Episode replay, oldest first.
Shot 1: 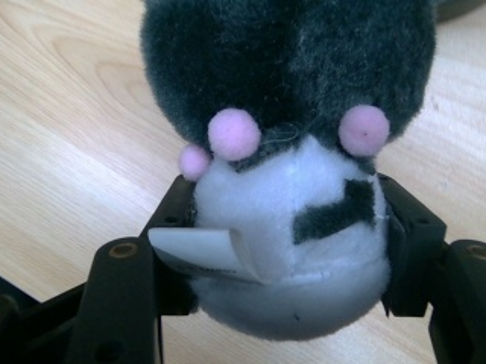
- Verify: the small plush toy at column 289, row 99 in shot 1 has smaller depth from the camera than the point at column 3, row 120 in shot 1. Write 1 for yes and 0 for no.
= 1
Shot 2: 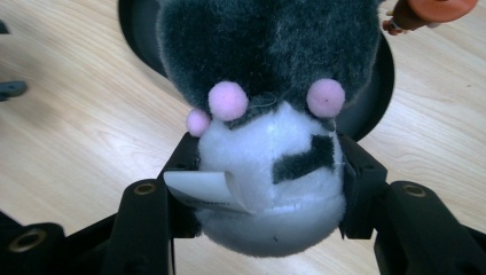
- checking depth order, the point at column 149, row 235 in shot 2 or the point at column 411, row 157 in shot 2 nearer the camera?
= point at column 149, row 235 in shot 2
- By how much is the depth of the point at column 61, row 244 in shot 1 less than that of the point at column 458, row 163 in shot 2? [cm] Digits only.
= 6.1
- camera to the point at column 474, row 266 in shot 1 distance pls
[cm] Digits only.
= 6.2
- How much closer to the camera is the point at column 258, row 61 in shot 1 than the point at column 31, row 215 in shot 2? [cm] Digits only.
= 22.6
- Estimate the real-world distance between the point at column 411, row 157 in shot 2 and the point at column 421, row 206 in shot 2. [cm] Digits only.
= 24.2
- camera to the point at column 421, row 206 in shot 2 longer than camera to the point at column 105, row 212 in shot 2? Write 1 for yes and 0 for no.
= 0
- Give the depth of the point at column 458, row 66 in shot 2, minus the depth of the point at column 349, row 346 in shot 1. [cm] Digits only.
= 8.0
